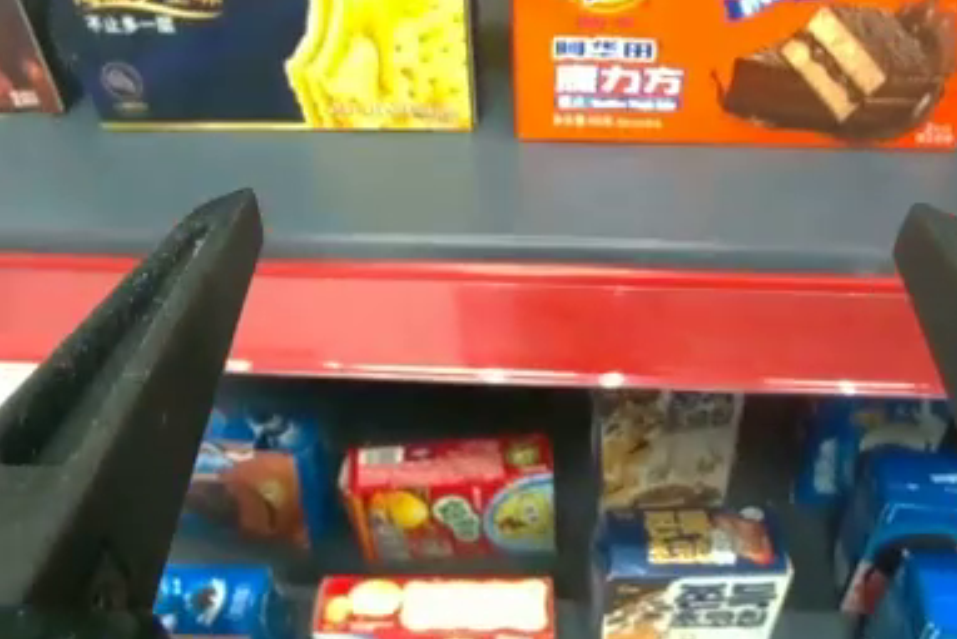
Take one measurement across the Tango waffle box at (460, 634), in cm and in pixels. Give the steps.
True size ≈ 15.4 cm
Opposite edges: (311, 632), (554, 636)
Apparent size = sqrt((554 - 311)^2 + (636 - 632)^2) = 243 px
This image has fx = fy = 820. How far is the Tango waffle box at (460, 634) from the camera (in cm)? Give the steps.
Distance = focal length * true size / apparent size = 820 * 15.4 / 243 = 52.0 cm
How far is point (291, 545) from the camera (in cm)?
66.3
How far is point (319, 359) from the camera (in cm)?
29.3
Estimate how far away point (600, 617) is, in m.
0.508
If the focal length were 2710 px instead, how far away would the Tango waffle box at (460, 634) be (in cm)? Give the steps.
Distance = focal length * true size / apparent size = 2710 * 15.4 / 243 = 171.7 cm
